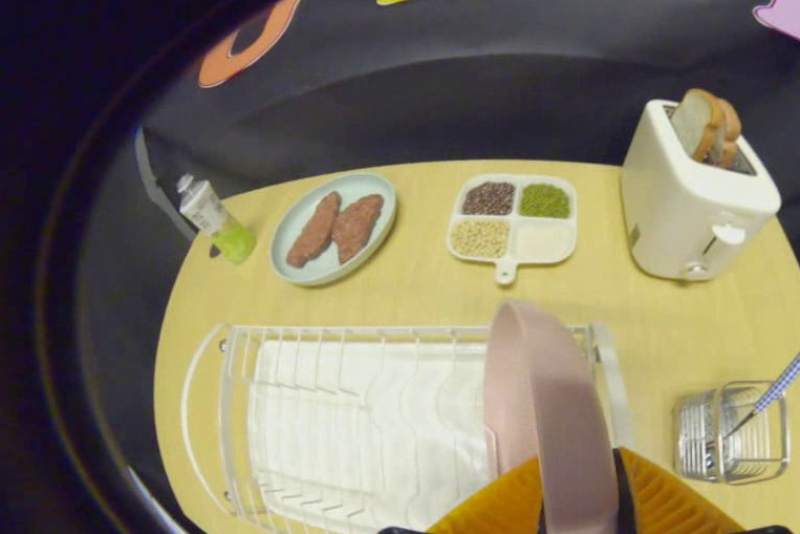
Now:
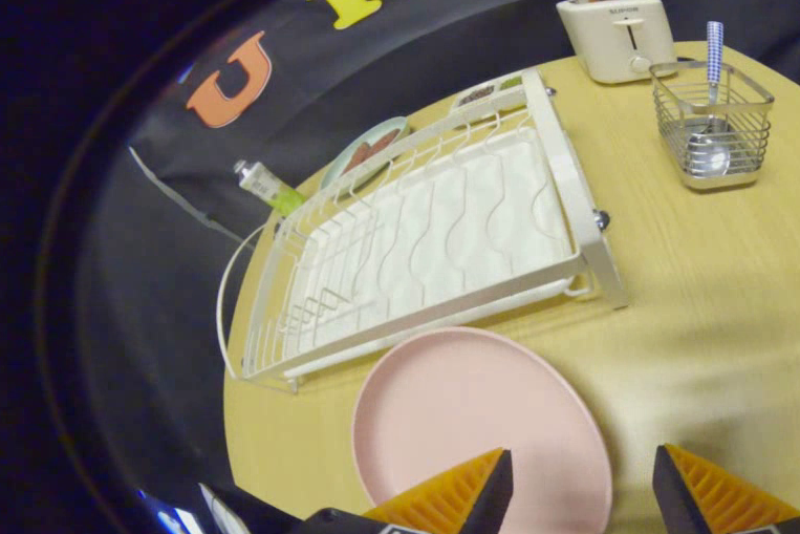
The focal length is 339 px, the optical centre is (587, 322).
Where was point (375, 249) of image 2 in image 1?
[363, 428]
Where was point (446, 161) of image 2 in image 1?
[448, 350]
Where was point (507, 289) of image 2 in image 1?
out of view
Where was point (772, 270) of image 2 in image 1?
hidden
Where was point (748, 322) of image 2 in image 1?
out of view
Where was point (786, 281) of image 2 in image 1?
out of view
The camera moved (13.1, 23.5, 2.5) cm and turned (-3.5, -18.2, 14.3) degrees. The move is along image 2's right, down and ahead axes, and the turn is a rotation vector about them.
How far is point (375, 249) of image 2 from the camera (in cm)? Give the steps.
Same point in image 1: (363, 428)
Lens distortion: too large to triangulate
Estimated depth ≈ 30.2 cm
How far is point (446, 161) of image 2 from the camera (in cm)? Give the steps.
Same point in image 1: (448, 350)
Lens distortion: too large to triangulate
Estimated depth ≈ 32.0 cm
